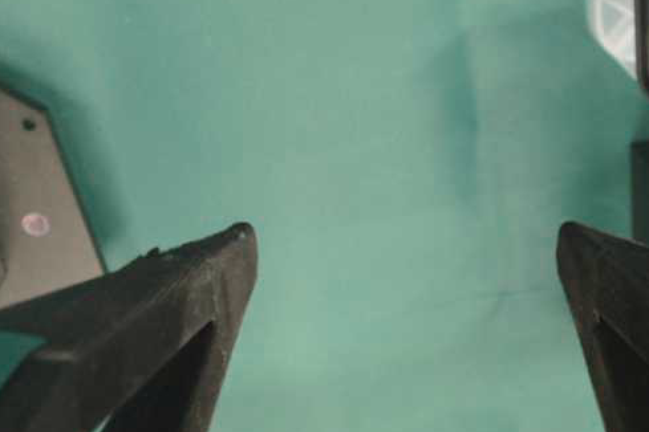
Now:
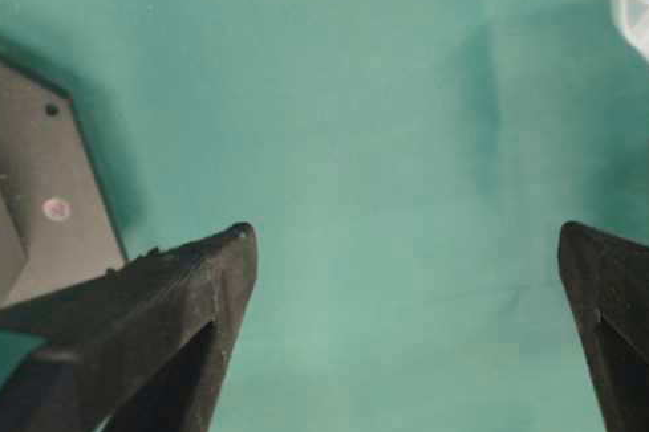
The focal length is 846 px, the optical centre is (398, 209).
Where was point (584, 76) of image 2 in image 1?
[562, 83]
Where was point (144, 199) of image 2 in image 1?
[123, 211]
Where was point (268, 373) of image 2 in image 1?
[252, 384]
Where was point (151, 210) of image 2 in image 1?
[132, 222]
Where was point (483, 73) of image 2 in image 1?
[461, 81]
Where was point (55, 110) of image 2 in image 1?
[32, 124]
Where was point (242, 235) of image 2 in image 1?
on the gripper
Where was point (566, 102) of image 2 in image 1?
[544, 109]
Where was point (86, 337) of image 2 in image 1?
on the gripper
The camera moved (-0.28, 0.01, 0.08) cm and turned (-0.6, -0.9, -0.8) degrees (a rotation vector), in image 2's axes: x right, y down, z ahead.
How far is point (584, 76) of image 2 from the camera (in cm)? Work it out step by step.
Same point in image 1: (562, 83)
Lens distortion: small
Corrected for the turn = (562, 83) rotated by (0.6, 0.9, 0.8) degrees = (578, 76)
Parallax in x = 578 − 584 = -6 px, too small to triangulate
Depth ≈ 38.7 cm
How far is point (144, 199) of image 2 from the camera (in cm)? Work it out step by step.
Same point in image 1: (123, 211)
Lens distortion: small
Corrected for the turn = (123, 211) rotated by (0.6, 0.9, 0.8) degrees = (138, 198)
Parallax in x = 138 − 144 = -6 px, too small to triangulate
Depth ≈ 39.5 cm
